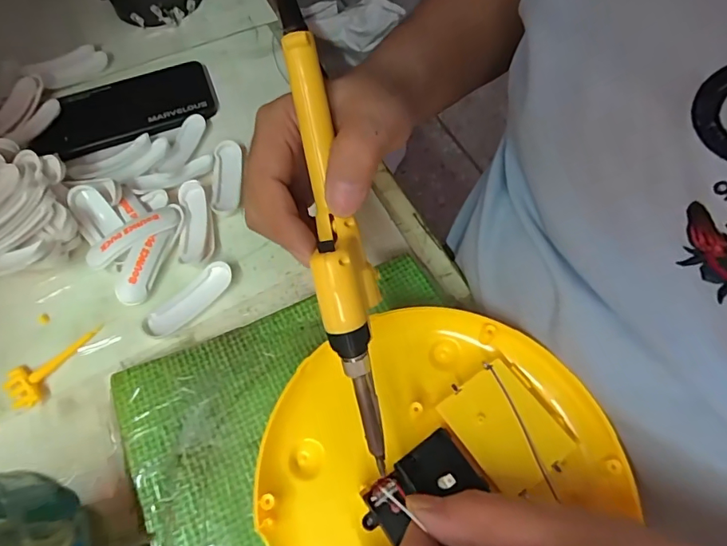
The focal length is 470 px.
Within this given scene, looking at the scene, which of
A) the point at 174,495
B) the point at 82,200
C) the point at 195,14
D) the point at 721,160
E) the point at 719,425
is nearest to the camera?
the point at 721,160

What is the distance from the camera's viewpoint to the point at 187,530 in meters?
0.262

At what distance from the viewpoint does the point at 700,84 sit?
0.181 metres

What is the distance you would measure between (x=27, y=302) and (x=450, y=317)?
0.988ft

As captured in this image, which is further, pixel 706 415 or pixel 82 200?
pixel 82 200

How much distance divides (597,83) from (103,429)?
34.0 cm

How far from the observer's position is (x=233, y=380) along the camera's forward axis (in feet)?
0.976

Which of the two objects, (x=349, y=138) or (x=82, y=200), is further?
(x=82, y=200)

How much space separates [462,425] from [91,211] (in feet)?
0.977

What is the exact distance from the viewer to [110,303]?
328mm

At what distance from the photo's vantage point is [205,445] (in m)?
0.281

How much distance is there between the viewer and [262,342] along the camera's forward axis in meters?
0.309

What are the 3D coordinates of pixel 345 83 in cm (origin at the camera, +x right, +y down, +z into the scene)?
(-1.0, -9.9, 23.2)

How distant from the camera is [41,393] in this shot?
30.1 centimetres

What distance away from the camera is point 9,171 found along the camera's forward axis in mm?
318

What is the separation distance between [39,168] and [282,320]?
21.8cm

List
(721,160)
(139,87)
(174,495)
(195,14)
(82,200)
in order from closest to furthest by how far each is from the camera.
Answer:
(721,160) < (174,495) < (82,200) < (139,87) < (195,14)

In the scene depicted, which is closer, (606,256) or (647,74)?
(647,74)

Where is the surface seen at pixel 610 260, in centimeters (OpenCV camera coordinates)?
(12.6, -0.8, 25.0)

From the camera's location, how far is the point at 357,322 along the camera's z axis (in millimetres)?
208

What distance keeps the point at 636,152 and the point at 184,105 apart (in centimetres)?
35.3

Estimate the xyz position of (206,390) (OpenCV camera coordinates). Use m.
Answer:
(-0.100, 0.072, 0.293)

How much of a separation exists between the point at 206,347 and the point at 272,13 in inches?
14.37
